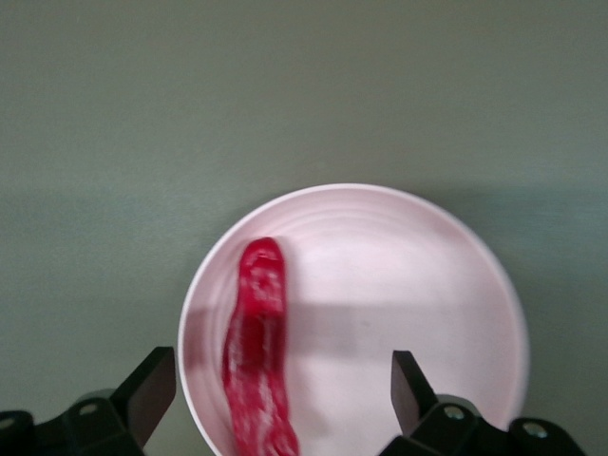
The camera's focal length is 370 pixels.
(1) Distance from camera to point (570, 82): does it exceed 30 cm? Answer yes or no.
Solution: no
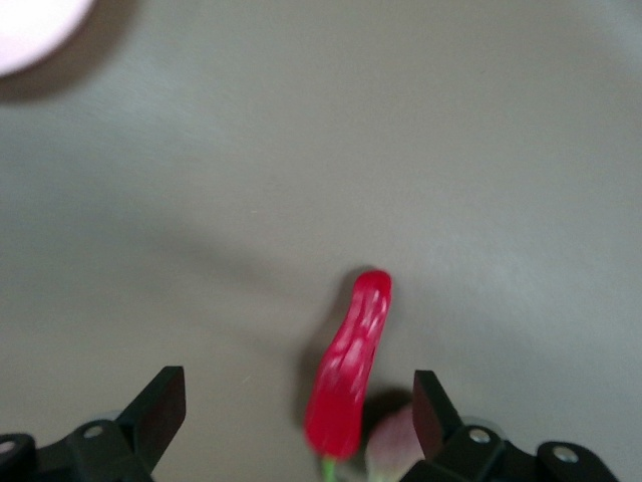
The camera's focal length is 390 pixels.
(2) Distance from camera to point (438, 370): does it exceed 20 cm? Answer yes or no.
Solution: yes
